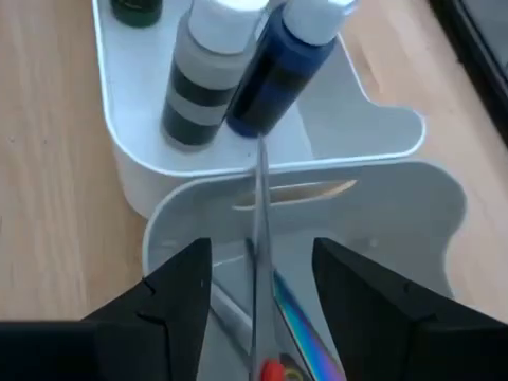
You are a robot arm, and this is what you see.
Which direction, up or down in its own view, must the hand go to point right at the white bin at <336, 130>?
up
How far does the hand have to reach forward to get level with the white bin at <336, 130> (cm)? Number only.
10.8
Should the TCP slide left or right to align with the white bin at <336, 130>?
right
